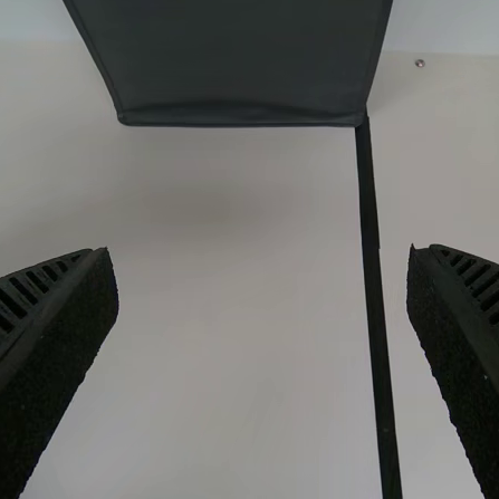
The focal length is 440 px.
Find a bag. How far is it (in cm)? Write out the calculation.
Position in the image: (197, 44)
Endpoints: (86, 44), (381, 44)
Size in pixels = 381 − 86 = 295 px
True size ≈ 29.0 cm
Depth = focal length × true size / size in pixels = 440 × 29.0 / 295 = 43.3 cm
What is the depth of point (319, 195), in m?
0.497
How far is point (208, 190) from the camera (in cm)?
49.4
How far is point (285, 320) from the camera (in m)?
0.436
